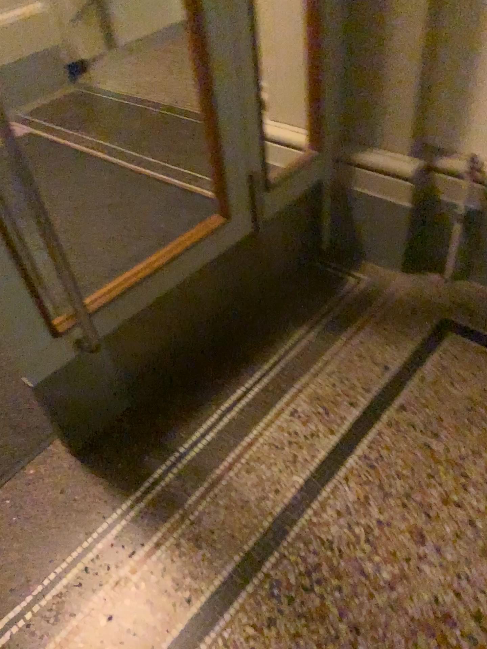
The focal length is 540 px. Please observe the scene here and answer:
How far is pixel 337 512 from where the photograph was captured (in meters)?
1.38

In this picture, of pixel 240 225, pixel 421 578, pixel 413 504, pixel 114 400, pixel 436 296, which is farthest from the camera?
pixel 436 296

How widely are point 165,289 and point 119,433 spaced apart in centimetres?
45

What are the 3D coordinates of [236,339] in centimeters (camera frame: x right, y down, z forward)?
(-2, 8, 186)

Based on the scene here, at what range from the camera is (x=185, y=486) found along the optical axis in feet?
4.84

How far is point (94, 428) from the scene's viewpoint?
1619 millimetres

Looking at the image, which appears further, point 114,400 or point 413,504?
point 114,400

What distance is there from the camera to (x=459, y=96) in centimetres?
165

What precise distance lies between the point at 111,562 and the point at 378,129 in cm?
152

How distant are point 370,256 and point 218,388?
80 cm

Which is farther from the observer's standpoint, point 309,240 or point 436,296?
point 309,240

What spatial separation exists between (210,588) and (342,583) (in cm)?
31

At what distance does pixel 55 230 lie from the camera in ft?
8.12

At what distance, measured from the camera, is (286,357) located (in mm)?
1772

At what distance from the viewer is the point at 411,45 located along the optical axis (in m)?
1.58

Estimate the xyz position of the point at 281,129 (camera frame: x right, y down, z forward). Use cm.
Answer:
(15, -71, 204)

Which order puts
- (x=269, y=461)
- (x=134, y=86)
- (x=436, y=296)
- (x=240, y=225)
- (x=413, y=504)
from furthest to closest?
(x=134, y=86)
(x=436, y=296)
(x=240, y=225)
(x=269, y=461)
(x=413, y=504)

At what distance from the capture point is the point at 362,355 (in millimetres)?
1745

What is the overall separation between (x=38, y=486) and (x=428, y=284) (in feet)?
4.72

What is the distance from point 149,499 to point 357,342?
2.70 feet

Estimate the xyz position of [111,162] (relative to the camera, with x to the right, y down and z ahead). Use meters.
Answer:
(-0.70, -0.84, 2.91)

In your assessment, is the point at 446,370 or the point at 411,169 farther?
the point at 411,169

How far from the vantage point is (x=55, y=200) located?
8.73 ft
